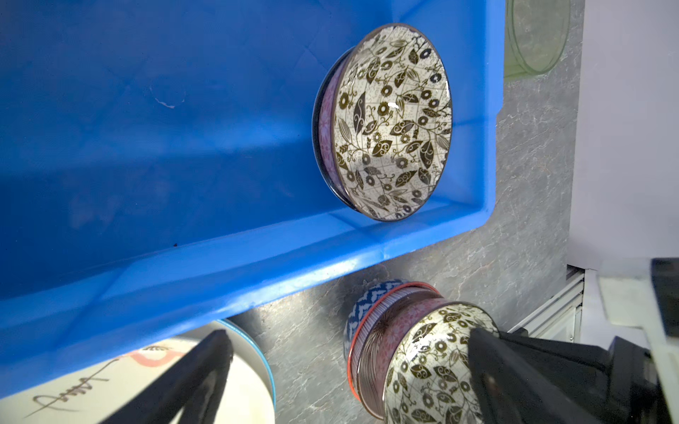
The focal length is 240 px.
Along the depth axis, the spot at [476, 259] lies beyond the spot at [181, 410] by 27.4 centimetres.
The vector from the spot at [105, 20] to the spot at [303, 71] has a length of 12.7 centimetres.
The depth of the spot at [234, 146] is 18.8 centimetres.
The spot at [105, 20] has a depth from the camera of 14.8 centimetres.
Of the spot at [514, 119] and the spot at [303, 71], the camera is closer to the spot at [303, 71].
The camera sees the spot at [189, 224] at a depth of 18.2 centimetres.
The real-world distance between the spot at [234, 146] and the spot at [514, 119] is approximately 36.8 centimetres.
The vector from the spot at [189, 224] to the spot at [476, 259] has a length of 35.6 centimetres.
